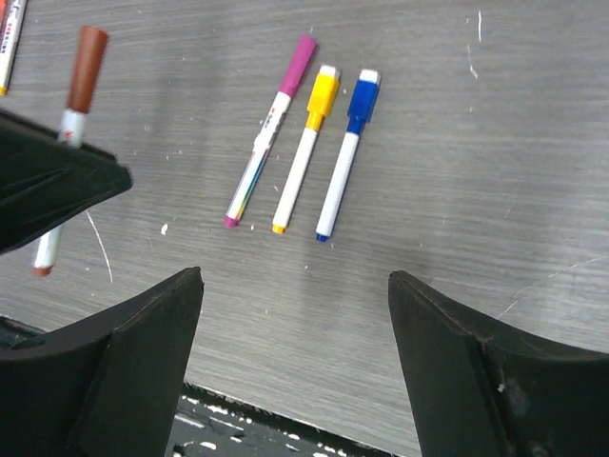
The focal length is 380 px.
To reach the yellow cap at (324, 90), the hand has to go right.
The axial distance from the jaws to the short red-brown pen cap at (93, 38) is 0.105 m.
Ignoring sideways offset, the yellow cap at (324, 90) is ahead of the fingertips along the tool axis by 0.140 m.
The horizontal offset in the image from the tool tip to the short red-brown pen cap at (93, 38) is 0.097 m to the left.
